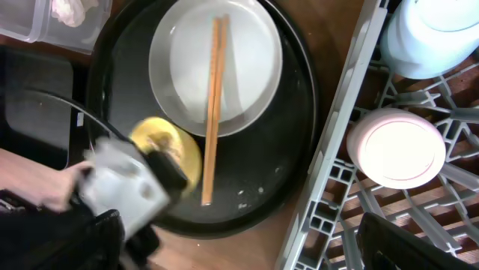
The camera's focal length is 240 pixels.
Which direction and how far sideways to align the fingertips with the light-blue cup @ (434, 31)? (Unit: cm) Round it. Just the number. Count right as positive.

+13

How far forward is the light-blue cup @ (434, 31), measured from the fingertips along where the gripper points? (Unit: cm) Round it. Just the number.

11

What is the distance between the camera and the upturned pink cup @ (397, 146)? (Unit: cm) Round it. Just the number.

18

